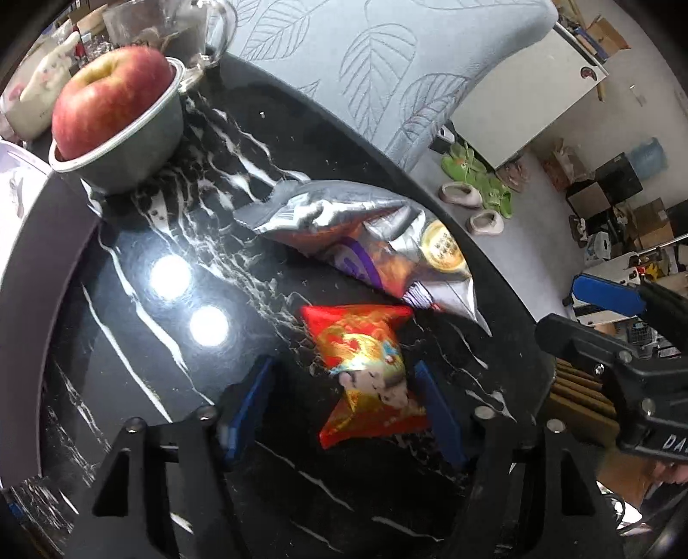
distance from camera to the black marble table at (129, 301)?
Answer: 0.112 metres
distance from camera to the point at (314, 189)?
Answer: 0.111 metres
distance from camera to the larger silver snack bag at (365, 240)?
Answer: 0.117 metres
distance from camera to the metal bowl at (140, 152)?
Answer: 0.096 metres
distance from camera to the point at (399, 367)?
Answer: 0.103 metres
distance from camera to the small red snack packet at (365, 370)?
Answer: 0.100 metres
